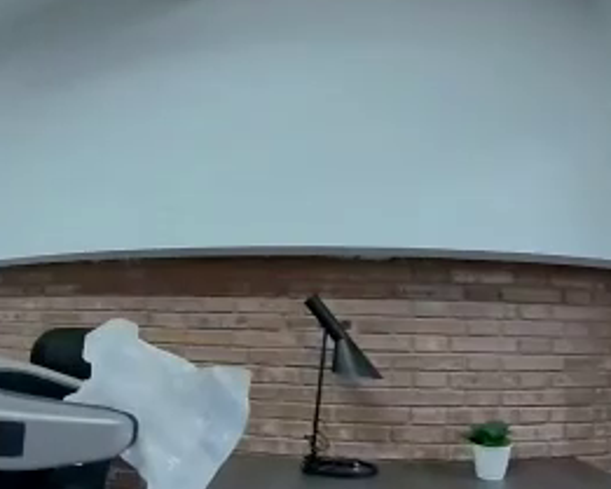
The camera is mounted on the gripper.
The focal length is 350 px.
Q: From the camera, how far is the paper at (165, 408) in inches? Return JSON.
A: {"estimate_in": 7}
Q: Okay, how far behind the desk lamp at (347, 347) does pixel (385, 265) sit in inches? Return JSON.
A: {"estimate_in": 9}
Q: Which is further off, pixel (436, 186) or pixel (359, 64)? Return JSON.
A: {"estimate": "pixel (359, 64)"}
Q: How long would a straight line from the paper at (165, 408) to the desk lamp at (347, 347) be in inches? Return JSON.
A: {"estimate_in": 33}
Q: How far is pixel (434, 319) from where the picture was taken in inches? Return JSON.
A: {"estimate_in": 44}
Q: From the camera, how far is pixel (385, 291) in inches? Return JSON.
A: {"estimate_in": 46}
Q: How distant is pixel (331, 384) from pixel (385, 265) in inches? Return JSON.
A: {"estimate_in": 18}
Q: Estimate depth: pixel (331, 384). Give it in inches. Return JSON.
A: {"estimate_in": 43}
